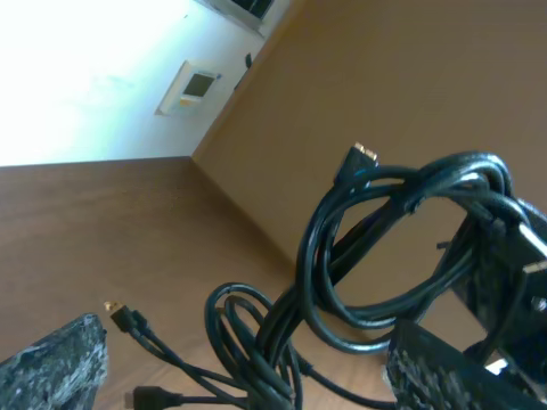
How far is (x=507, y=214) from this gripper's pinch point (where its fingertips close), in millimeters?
146

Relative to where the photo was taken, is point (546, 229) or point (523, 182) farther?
point (523, 182)

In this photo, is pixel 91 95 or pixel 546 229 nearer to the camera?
pixel 546 229

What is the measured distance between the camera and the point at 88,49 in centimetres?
54.4

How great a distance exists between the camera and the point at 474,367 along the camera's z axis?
0.070 metres

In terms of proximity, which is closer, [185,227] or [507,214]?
[507,214]

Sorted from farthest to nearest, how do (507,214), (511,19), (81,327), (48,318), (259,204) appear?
(259,204) > (511,19) > (48,318) > (507,214) > (81,327)

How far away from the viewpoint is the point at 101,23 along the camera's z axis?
0.532 metres

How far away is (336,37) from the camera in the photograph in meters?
0.866

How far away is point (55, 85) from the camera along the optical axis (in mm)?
546

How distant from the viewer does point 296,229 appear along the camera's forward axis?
957 mm

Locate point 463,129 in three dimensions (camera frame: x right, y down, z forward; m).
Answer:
(0.393, -0.157, 0.786)

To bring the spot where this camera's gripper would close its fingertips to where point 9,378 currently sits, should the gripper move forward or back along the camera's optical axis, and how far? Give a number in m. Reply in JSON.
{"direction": "back", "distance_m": 0.036}

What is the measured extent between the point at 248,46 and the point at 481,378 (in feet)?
2.973

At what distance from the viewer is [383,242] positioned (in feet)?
2.871

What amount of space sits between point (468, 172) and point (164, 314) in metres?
0.509

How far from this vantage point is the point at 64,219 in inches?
22.71

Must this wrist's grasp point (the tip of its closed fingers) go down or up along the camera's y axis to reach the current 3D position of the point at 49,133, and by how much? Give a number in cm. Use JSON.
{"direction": "up", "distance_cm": 15.5}

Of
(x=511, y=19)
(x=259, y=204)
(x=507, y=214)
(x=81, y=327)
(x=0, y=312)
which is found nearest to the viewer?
(x=81, y=327)

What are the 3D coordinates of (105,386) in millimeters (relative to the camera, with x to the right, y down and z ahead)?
(-200, 216, 426)

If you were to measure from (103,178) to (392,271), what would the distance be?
0.668 meters

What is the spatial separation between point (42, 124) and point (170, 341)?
403mm

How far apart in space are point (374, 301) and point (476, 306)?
733 millimetres

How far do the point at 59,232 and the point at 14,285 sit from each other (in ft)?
0.400

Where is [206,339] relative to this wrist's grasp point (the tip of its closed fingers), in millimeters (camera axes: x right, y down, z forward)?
(-100, 180, 486)

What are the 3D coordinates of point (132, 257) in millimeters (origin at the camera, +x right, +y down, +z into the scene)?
(-238, 89, 612)

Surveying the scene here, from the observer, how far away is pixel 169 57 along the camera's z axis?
2.269 ft
